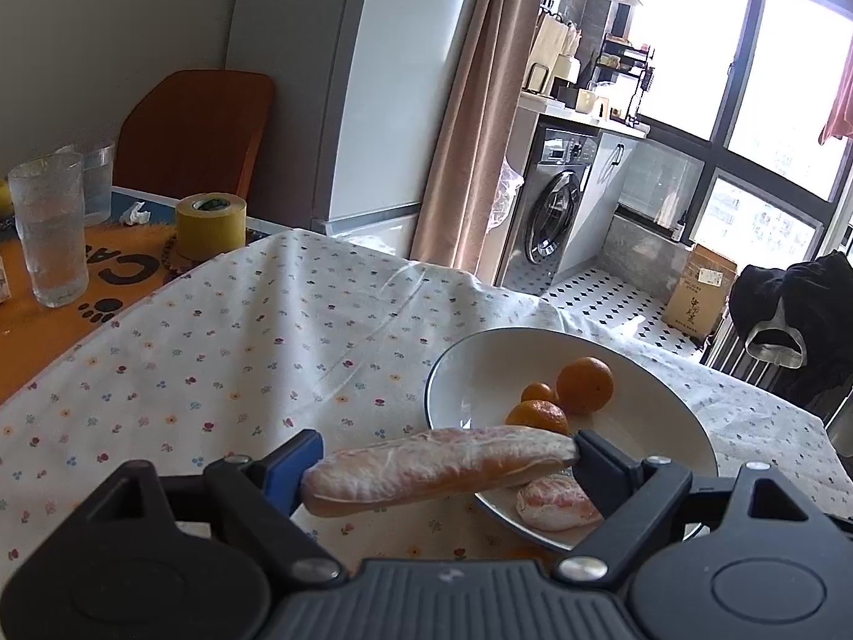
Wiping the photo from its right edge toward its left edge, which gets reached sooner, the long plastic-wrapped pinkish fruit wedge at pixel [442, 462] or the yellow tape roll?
the long plastic-wrapped pinkish fruit wedge
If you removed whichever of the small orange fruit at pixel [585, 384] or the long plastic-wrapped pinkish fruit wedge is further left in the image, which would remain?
the small orange fruit
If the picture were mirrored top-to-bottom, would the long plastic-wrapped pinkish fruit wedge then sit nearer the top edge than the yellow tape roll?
yes
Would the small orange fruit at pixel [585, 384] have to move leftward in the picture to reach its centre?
yes
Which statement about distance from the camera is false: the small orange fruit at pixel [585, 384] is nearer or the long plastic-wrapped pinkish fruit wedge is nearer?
the small orange fruit is nearer
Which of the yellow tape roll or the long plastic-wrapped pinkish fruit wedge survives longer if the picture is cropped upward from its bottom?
the yellow tape roll
